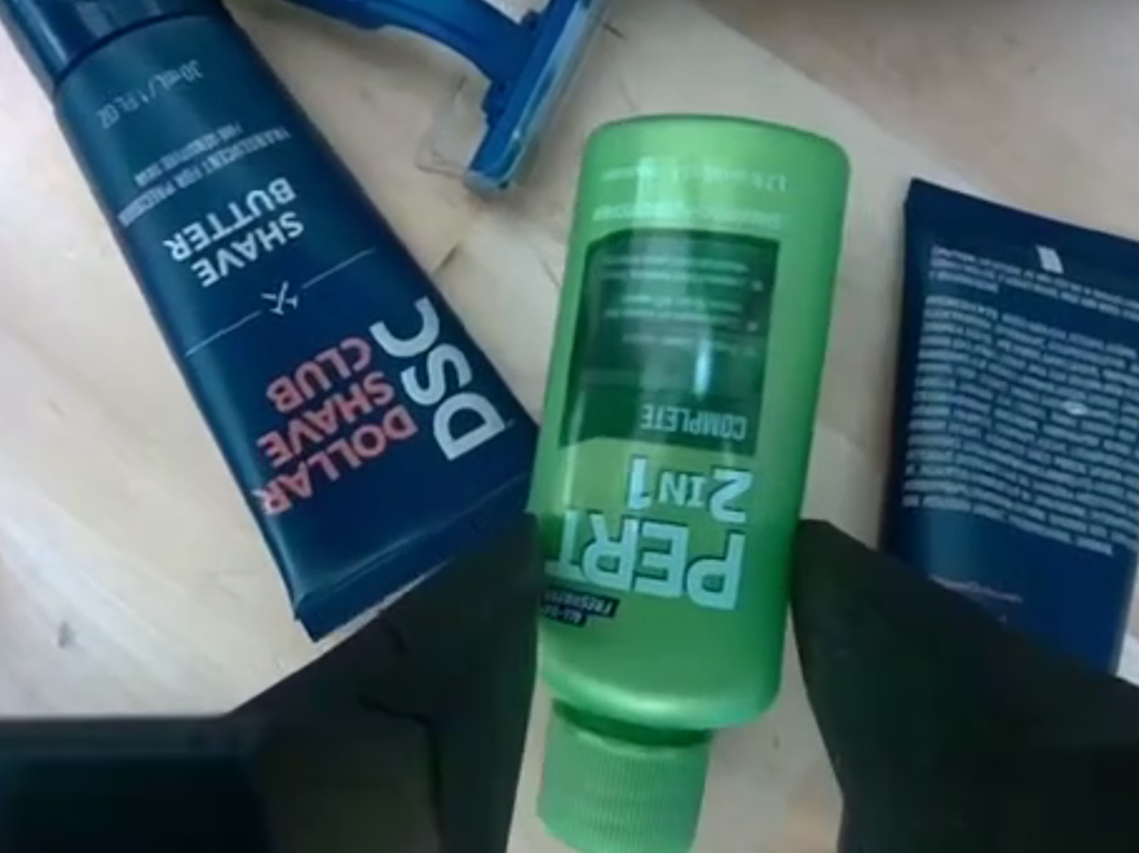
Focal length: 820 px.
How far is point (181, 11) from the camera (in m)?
0.105
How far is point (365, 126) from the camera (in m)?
0.129
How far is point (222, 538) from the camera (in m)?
0.123
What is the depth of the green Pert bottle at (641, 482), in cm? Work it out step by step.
Actual span ≈ 3.3 cm
Edge pixels: (534, 467), (800, 504)
Span in the image = √((800 - 534)² + (504 - 467)²) = 269 px
Distance from the camera = focal length × actual span / span in the image = 820 × 3.3 / 269 = 10.1 cm
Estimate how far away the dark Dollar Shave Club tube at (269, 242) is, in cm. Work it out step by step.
Actual span ≈ 3.2 cm
Edge pixels: (149, 302), (365, 196)
Span in the image = √((365 - 149)² + (302 - 196)²) = 241 px
Distance from the camera = focal length × actual span / span in the image = 820 × 3.2 / 241 = 10.9 cm
